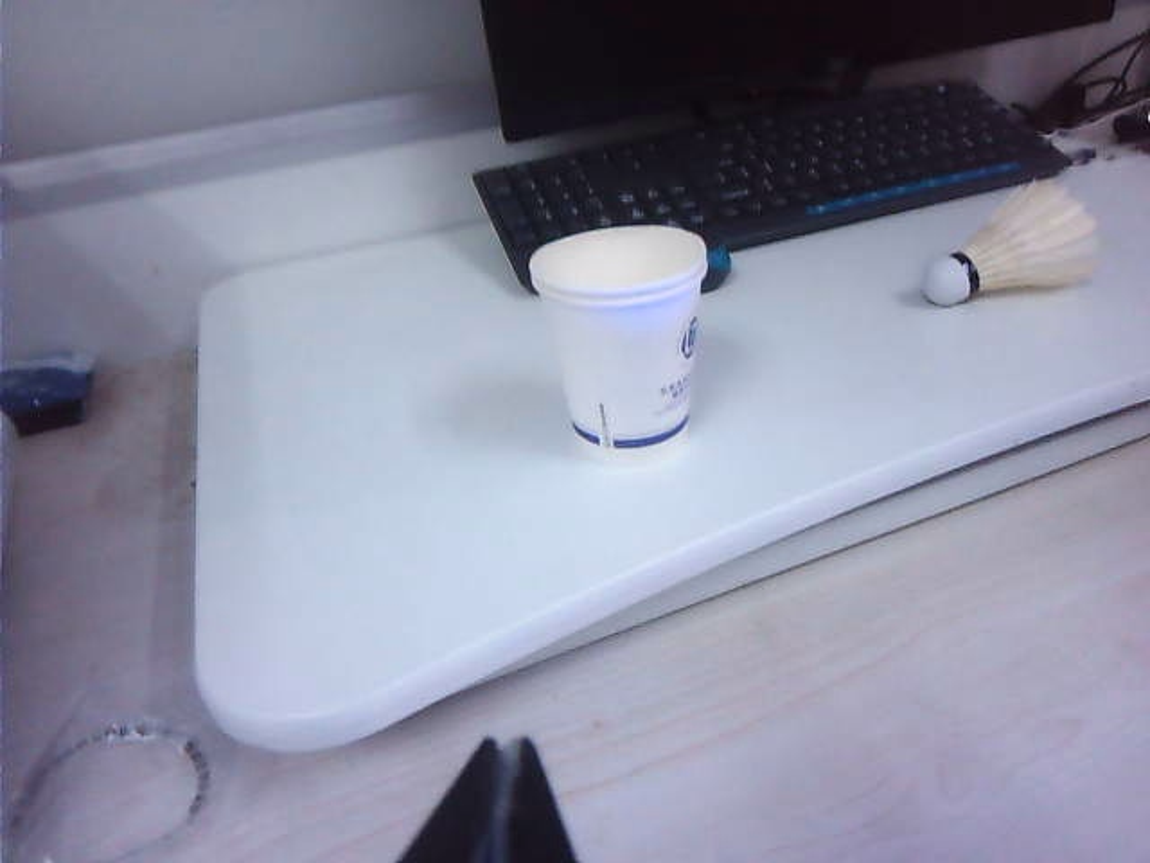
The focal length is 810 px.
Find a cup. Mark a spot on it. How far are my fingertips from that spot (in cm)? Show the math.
Where the fingertips would meet: pixel (510, 760), depth ~ 9.5 cm
Cup: pixel (622, 342), depth ~ 32.5 cm
Ahead = object depth - fingertip depth = 32.5 - 9.5 = 23.0 cm
Right of the fingertips ~ 2.2 cm
Down from the fingertips ~ -7.4 cm
Straight-line distance = sqrt(ahead**2 + right**2 + down**2) = sqrt(23.0**2 + 2.2**2 + (-7.4)**2) = 24.3 cm
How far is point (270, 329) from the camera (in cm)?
54.1
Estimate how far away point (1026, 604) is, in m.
0.356
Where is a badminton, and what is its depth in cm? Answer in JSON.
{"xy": [1016, 247], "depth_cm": 45.7}
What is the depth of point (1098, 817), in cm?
27.6
